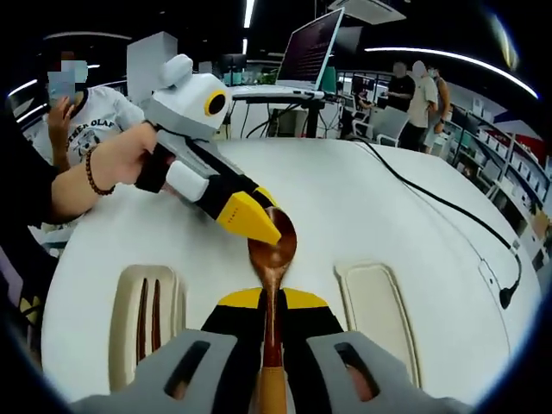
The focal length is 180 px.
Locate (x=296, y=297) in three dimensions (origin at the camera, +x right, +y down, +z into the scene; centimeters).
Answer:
(1.2, 5.2, 9.4)

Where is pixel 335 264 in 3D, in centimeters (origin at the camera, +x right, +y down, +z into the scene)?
(5.4, 5.0, 14.7)

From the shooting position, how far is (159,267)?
0.111 m

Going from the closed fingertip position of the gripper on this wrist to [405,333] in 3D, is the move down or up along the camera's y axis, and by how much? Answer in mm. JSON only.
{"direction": "down", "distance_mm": 45}

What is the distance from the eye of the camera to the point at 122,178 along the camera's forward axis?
13.8cm

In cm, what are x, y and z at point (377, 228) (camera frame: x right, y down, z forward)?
(11.9, 2.4, 18.6)

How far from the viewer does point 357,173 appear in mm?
290

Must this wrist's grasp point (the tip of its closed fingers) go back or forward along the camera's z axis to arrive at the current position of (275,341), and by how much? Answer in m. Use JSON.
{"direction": "back", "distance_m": 0.044}

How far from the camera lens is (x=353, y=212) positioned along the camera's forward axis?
0.206 m

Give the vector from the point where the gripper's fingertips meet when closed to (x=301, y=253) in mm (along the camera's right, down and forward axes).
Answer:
(13, -14, 29)

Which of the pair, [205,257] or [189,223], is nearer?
[205,257]

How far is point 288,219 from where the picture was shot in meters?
0.157

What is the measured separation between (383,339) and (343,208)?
156mm

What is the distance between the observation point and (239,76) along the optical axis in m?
2.957

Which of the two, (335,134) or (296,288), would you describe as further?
(335,134)

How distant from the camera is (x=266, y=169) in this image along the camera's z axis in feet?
0.908

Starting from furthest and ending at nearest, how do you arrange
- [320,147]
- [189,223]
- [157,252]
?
[320,147], [189,223], [157,252]

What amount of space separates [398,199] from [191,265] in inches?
11.44

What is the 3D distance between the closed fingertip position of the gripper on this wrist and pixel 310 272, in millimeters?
23

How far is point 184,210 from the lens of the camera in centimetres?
19.0

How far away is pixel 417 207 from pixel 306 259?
220 mm

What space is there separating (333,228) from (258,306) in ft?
0.415

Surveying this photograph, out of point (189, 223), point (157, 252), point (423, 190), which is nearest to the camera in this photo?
point (157, 252)

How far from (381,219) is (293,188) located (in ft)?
0.400

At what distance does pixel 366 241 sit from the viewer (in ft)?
0.555

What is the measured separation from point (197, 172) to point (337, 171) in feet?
0.781
